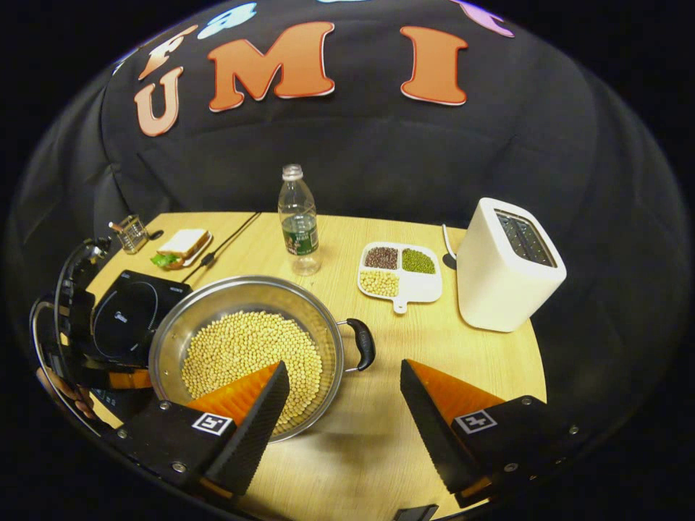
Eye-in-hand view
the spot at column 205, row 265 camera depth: 17.4 in.
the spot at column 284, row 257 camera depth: 19.2 in.
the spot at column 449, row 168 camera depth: 20.4 in.
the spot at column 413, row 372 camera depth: 4.9 in.
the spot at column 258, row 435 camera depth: 2.8 in.
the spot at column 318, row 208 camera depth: 26.6 in.
